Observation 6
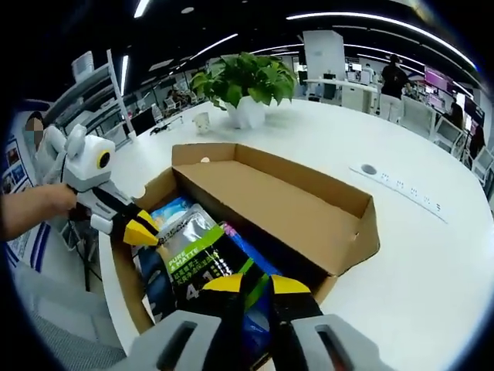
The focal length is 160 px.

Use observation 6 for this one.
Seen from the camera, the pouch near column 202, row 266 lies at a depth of 5.6 in.
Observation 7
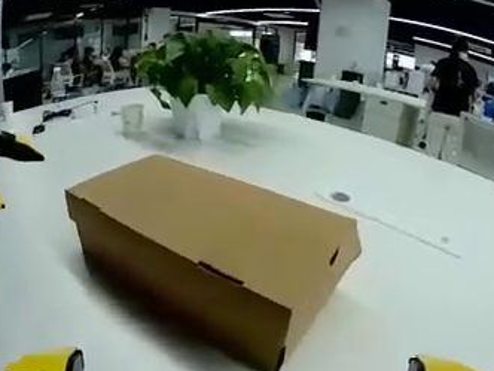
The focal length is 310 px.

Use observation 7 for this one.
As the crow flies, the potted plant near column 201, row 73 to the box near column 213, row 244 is 22.9 in.
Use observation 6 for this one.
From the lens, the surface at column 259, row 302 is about 4.5 in away.
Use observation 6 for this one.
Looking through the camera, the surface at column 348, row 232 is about 6.4 in away.
